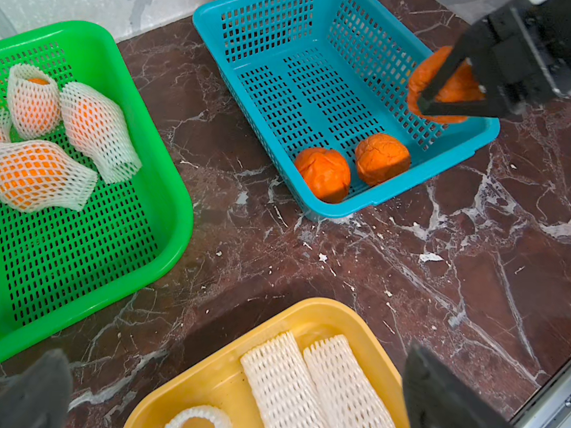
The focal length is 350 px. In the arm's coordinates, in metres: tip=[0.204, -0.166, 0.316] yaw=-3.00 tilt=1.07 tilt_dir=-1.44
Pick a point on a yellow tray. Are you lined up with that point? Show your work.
Yellow tray: at (213, 382)
Going straight down, the gripper lands at: (228, 412)
Offset right in the picture ≈ -0.015 m
Offset up in the picture ≈ 0.023 m
Picture right, in the arm's axes = (cos(yaw), sin(yaw)) = (cos(-3.00), sin(-3.00)) = (-0.990, -0.141)
Picture up, in the arm's axes = (-sin(yaw), cos(yaw)) = (0.141, -0.990)
Move = offset right * picture right + offset up * picture up = -0.015 * (-0.990, -0.141) + 0.023 * (0.141, -0.990) = (0.018, -0.021) m
New position = tip + move = (0.204, -0.166) + (0.018, -0.021) = (0.222, -0.187) m
Distance to move = sqrt(0.018^2 + (-0.021)^2) = 0.028 m
Lined up (within 0.02 m)? 0.028 >= 0.02, so no
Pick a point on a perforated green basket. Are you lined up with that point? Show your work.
Perforated green basket: at (1, 273)
Going straight down, the gripper lands at: (228, 412)
Offset right in the picture ≈ -0.267 m
Offset up in the picture ≈ 0.128 m
Picture right, in the arm's axes = (cos(yaw), sin(yaw)) = (cos(-3.00), sin(-3.00)) = (-0.990, -0.141)
Picture up, in the arm's axes = (-sin(yaw), cos(yaw)) = (0.141, -0.990)
Move = offset right * picture right + offset up * picture up = -0.267 * (-0.990, -0.141) + 0.128 * (0.141, -0.990) = (0.282, -0.089) m
New position = tip + move = (0.204, -0.166) + (0.282, -0.089) = (0.486, -0.255) m
Distance to move = sqrt(0.282^2 + (-0.089)^2) = 0.296 m
Lined up (within 0.02 m)? 0.296 >= 0.02, so no
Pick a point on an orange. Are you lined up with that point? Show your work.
Orange: at (381, 153)
Going straight down, the gripper lands at: (228, 412)
Offset right in the picture ≈ 0.186 m
Offset up in the picture ≈ 0.249 m
Picture right, in the arm's axes = (cos(yaw), sin(yaw)) = (cos(-3.00), sin(-3.00)) = (-0.990, -0.141)
Picture up, in the arm's axes = (-sin(yaw), cos(yaw)) = (0.141, -0.990)
Move = offset right * picture right + offset up * picture up = 0.186 * (-0.990, -0.141) + 0.249 * (0.141, -0.990) = (-0.149, -0.273) m
New position = tip + move = (0.204, -0.166) + (-0.149, -0.273) = (0.055, -0.439) m
Distance to move = sqrt((-0.149)^2 + (-0.273)^2) = 0.311 m
Lined up (within 0.02 m)? 0.311 >= 0.02, so no
